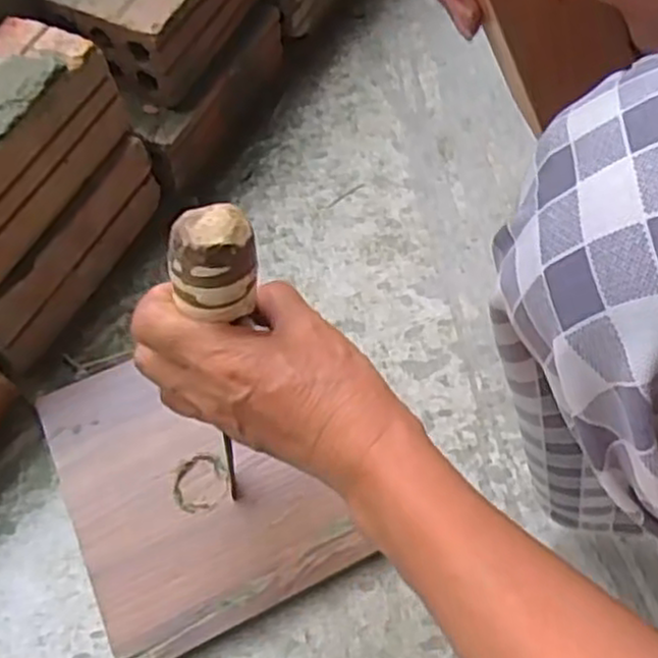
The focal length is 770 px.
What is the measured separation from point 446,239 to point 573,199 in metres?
0.42

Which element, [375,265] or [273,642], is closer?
[273,642]

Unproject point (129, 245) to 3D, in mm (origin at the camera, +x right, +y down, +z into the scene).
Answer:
(-147, -64, 585)

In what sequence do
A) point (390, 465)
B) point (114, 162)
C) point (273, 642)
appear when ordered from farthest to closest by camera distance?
1. point (114, 162)
2. point (273, 642)
3. point (390, 465)

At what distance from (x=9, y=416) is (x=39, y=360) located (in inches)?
1.61

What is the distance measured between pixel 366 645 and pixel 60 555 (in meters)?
0.20

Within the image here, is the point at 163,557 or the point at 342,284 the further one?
the point at 342,284

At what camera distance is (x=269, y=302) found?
350mm

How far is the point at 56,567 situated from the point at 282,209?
29.7 centimetres

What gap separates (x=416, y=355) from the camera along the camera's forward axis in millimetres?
556

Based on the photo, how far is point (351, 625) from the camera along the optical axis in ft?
1.58

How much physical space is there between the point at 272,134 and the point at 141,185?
0.433 ft

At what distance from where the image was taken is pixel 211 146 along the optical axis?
608 millimetres

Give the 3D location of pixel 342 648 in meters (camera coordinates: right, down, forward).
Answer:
(0.010, 0.187, 0.474)

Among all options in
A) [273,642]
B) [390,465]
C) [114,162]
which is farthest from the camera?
[114,162]

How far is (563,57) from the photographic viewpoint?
0.873ft

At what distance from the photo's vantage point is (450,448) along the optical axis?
524mm

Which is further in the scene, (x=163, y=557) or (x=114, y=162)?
(x=114, y=162)

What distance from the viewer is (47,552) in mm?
505

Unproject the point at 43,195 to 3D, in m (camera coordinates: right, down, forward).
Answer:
(-0.179, -0.086, 0.495)

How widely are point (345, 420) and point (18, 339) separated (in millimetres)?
298

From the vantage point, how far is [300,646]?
474 millimetres

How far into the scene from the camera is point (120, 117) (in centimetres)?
53.6
